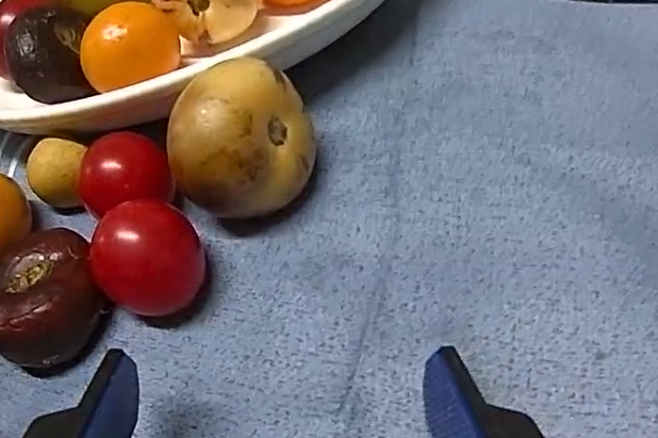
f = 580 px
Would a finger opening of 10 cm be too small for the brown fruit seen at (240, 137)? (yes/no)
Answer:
No
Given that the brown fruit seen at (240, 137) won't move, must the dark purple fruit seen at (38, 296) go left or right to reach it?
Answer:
Right
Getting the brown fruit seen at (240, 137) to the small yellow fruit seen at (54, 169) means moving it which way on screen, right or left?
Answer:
Left
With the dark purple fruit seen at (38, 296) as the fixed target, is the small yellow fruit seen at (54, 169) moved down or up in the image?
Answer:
Down
